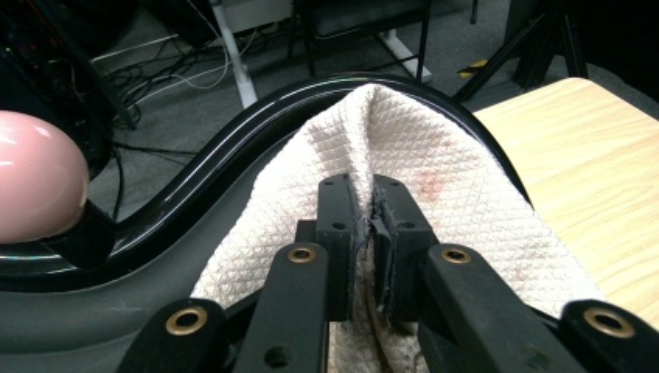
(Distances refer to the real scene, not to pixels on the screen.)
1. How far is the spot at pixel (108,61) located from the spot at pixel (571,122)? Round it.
2.06 metres
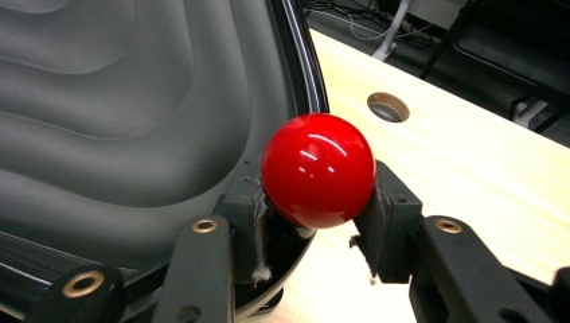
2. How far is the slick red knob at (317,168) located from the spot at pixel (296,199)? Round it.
0.01 metres
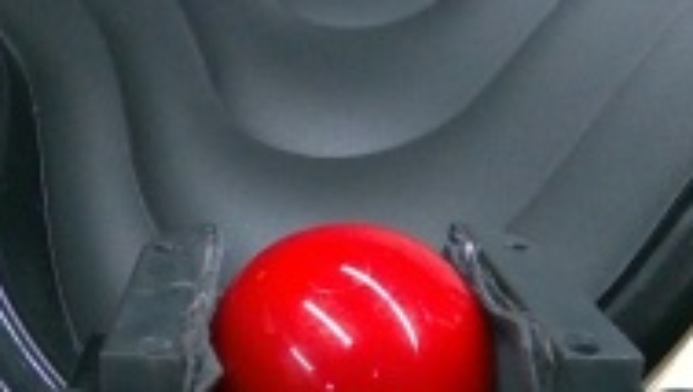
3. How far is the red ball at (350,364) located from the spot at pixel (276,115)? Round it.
0.08 metres
